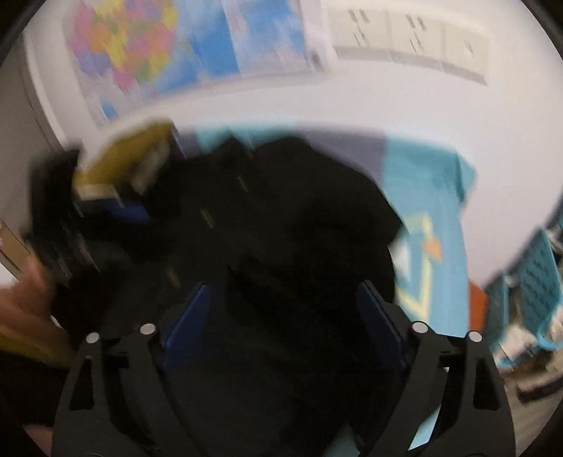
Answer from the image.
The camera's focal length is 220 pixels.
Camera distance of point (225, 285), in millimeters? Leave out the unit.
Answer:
214
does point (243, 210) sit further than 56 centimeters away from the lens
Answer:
no
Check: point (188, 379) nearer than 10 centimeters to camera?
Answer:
no
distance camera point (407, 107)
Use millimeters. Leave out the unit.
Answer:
256
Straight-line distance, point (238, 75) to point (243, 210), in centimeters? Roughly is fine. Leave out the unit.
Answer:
26
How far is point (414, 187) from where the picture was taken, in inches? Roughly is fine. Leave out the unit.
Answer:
11
